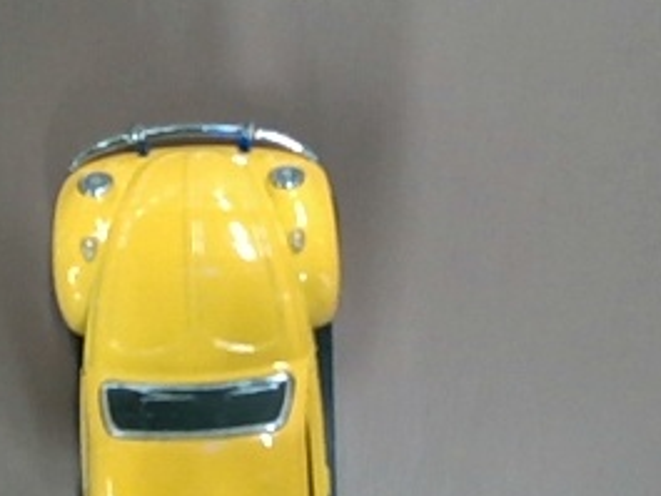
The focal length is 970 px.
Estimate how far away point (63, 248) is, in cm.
15.0
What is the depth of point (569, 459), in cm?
18.3
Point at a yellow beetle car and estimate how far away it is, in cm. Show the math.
Position in the image: (198, 233)
Endpoints: (81, 428), (330, 428)
Size in pixels = 330 - 81 = 249 px
True size ~ 3.9 cm
Depth = focal length * true size / size in pixels = 970 * 3.9 / 249 = 15.2 cm
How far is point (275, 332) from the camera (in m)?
0.145
